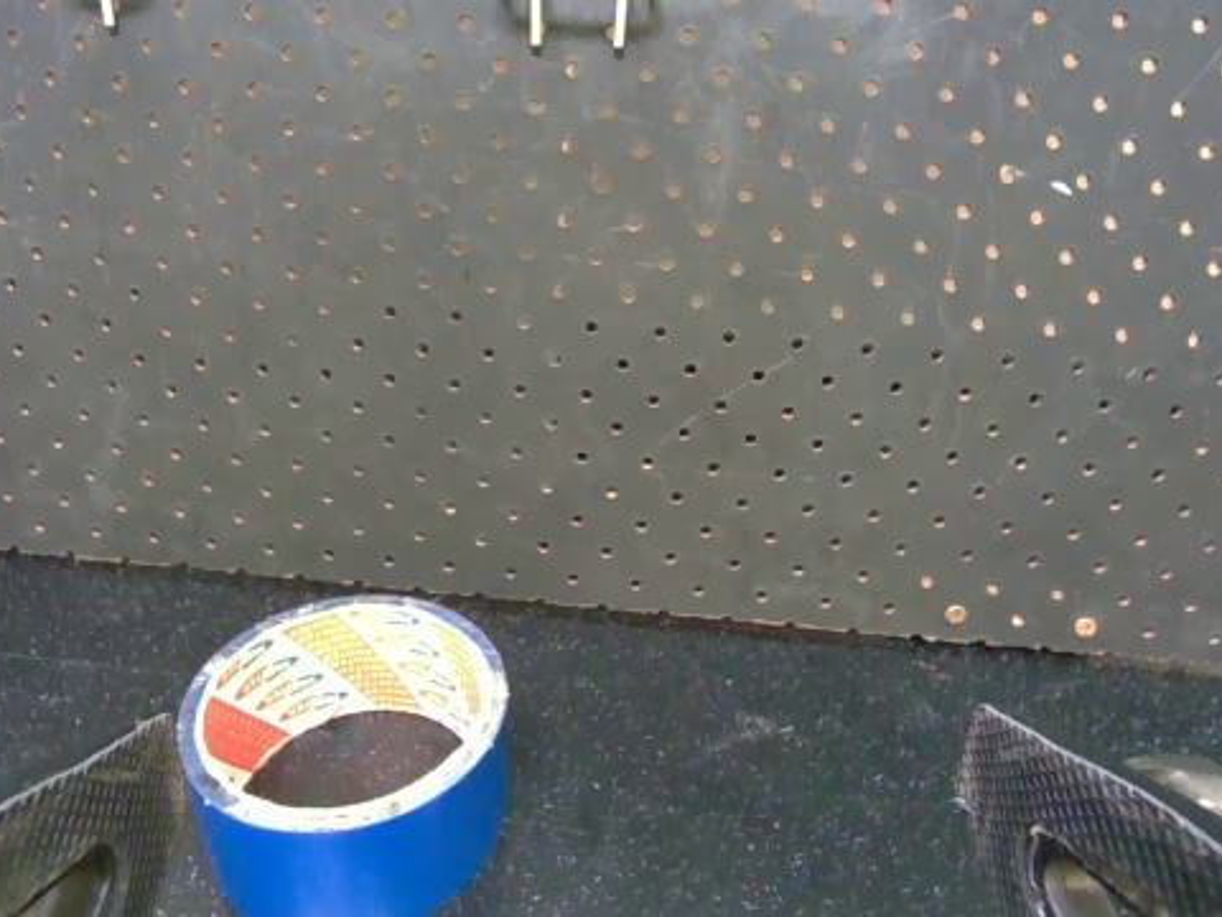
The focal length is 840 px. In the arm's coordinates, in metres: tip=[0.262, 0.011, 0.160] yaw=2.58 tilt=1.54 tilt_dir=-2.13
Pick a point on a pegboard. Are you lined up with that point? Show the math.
Pegboard: pixel (828, 314)
Where the gripper would land, going straight down: below the picture
Offset right in the picture ≈ 0.089 m
Offset up in the picture ≈ 0.224 m
Picture right, in the arm's axes = (cos(yaw), sin(yaw)) = (cos(2.58), sin(2.58)) = (-0.846, 0.533)
Picture up, in the arm's axes = (-sin(yaw), cos(yaw)) = (-0.533, -0.846)
Move = offset right · picture right + offset up · picture up = 0.089 · (-0.846, 0.533) + 0.224 · (-0.533, -0.846) = (-0.195, -0.142) m
Target = tip + move = (0.262, 0.011) + (-0.195, -0.142) = (0.067, -0.131) m
Length of the move = √((-0.195)² + (-0.142)²) = 0.241 m
Lined up (within 0.02 m)? 0.241 ≥ 0.02, so no
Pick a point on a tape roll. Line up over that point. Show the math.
Tape roll: pixel (342, 739)
Where the gripper would land, going straight down: below the picture
Offset right in the picture ≈ -0.075 m
Offset up in the picture ≈ 0.127 m
Picture right, in the arm's axes = (cos(yaw), sin(yaw)) = (cos(2.58), sin(2.58)) = (-0.846, 0.533)
Picture up, in the arm's axes = (-sin(yaw), cos(yaw)) = (-0.533, -0.846)
Move = offset right · picture right + offset up · picture up = -0.075 · (-0.846, 0.533) + 0.127 · (-0.533, -0.846) = (-0.004, -0.147) m
Target = tip + move = (0.262, 0.011) + (-0.004, -0.147) = (0.258, -0.136) m
Length of the move = √((-0.004)² + (-0.147)²) = 0.147 m
Lined up before the move (within 0.02 m)? 0.147 ≥ 0.02, so no
